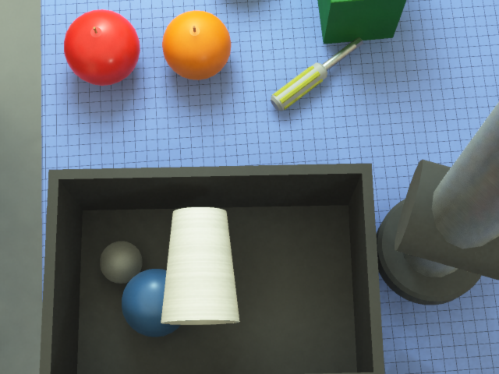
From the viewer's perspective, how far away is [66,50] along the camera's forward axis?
2.950 feet

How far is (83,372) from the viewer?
33.86 inches

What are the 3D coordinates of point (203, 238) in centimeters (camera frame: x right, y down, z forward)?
(-4.2, 4.7, 78.2)

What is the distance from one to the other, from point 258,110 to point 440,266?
270 mm

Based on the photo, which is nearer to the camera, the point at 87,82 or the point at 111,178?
the point at 111,178

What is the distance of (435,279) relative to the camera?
853 mm

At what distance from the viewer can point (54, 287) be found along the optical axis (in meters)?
0.766

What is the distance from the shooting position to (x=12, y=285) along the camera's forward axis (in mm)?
1697

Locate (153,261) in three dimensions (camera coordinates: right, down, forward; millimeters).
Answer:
(-99, 77, 891)

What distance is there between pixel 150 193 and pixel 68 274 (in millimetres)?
112

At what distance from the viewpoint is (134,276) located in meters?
0.861

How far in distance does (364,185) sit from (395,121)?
0.170m

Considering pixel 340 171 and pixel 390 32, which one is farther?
pixel 390 32

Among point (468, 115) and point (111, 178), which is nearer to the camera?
point (111, 178)

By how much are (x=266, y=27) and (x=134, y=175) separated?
0.272 metres

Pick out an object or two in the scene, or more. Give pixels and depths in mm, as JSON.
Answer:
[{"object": "cup", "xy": [199, 269], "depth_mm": 772}]

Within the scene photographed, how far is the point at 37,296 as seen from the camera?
169.1 centimetres

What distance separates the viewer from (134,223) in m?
0.902
